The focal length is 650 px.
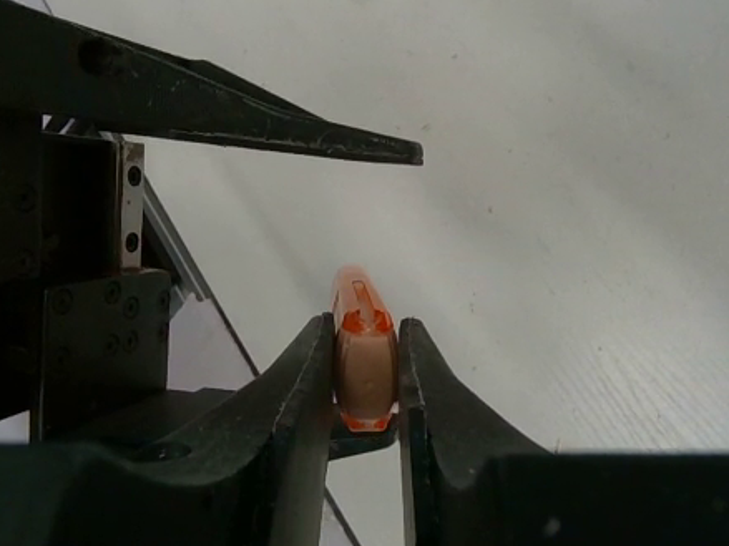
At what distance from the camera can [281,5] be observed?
461mm

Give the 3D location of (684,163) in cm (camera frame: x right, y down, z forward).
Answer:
(15.5, -5.3, 30.5)

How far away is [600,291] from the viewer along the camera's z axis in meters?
0.327

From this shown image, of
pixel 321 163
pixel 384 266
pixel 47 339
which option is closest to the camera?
pixel 47 339

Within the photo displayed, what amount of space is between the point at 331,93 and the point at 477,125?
0.369 feet

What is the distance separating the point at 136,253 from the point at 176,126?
0.233ft

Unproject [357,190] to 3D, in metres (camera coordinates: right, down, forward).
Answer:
(-0.004, -0.053, 0.418)

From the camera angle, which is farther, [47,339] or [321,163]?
[321,163]

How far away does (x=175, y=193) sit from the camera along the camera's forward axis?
1.705 feet

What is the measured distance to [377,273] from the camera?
16.03 inches

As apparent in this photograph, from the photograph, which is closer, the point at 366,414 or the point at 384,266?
the point at 366,414

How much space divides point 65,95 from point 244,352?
0.357 meters

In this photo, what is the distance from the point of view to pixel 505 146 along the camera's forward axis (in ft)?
1.179

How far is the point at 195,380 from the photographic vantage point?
0.499 m

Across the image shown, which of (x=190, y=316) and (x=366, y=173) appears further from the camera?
(x=190, y=316)

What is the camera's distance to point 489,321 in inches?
14.28

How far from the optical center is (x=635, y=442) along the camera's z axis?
0.315m

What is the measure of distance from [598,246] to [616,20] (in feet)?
0.384

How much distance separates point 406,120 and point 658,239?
0.166m

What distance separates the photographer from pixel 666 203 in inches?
12.18

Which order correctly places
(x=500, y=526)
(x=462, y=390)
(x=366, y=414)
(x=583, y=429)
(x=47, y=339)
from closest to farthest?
(x=500, y=526) → (x=462, y=390) → (x=366, y=414) → (x=47, y=339) → (x=583, y=429)

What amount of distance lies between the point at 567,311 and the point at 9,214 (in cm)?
26.7

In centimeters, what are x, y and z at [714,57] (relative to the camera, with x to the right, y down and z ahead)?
(16.7, -10.3, 29.8)
